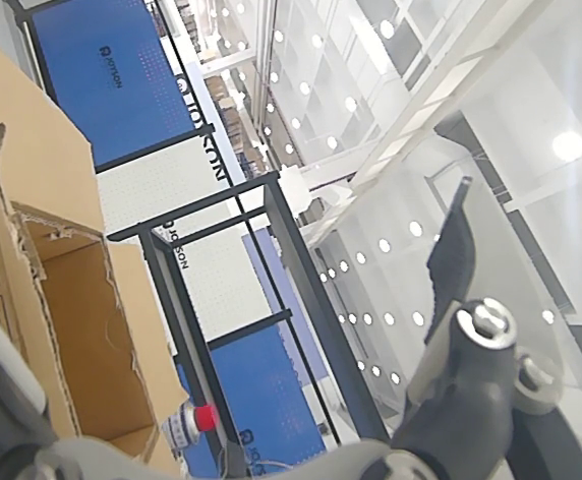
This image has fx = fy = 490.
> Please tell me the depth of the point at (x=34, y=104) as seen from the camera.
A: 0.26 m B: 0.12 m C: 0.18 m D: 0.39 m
D
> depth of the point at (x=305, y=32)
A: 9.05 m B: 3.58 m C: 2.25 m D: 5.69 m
D
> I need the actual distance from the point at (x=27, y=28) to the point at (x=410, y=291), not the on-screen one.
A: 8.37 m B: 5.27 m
B
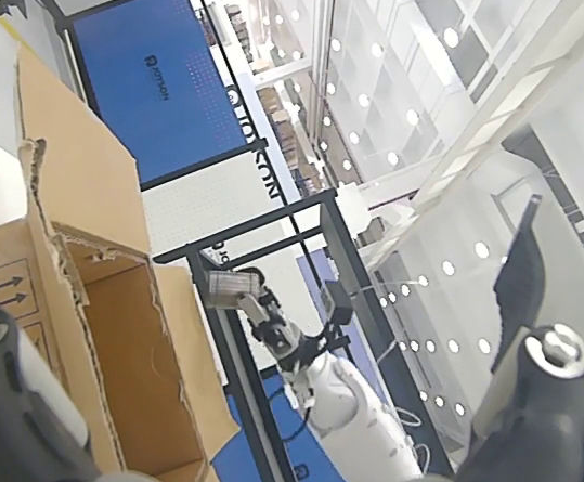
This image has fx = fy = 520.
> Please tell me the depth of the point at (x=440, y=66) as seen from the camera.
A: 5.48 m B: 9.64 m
A
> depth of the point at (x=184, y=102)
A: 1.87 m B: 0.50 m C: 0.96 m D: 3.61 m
D
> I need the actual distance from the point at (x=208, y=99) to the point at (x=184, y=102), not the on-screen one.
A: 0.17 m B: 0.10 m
A
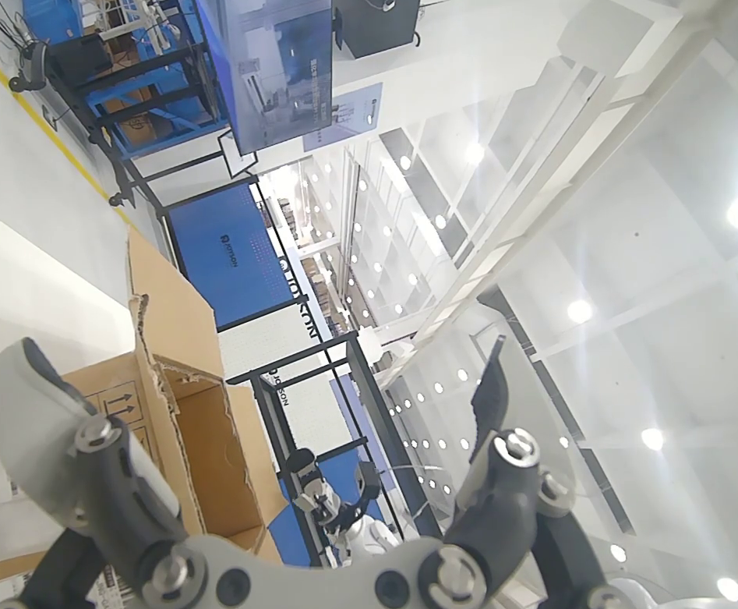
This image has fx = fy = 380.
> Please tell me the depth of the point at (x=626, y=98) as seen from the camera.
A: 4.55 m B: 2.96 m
A
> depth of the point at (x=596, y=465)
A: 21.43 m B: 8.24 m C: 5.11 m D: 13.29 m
C
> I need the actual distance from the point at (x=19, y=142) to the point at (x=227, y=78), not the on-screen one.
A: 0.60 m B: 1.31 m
B
